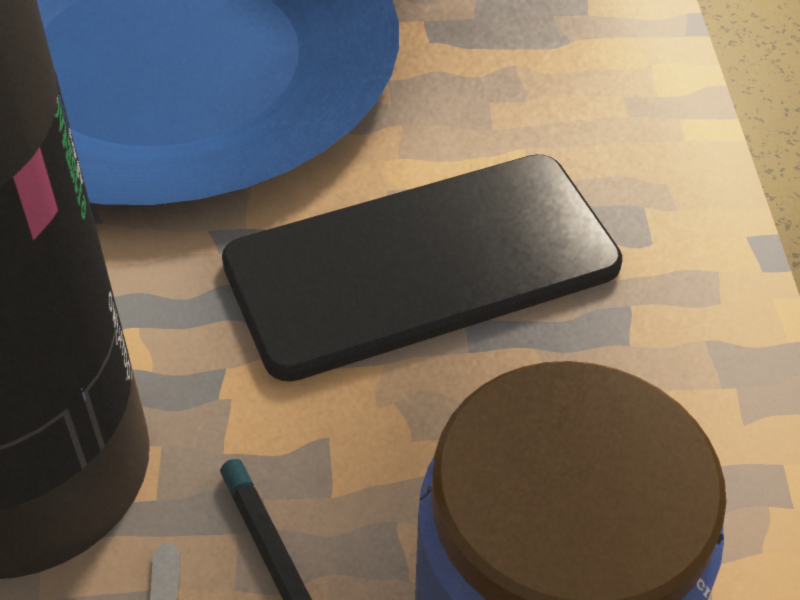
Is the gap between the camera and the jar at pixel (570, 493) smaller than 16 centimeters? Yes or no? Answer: No.
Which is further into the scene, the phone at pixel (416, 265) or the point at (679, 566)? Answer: phone at pixel (416, 265)
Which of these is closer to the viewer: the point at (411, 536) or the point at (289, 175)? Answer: point at (411, 536)
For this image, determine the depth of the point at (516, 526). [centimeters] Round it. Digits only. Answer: 30
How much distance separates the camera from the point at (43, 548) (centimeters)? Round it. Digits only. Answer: 39
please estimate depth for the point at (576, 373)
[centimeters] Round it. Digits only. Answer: 33
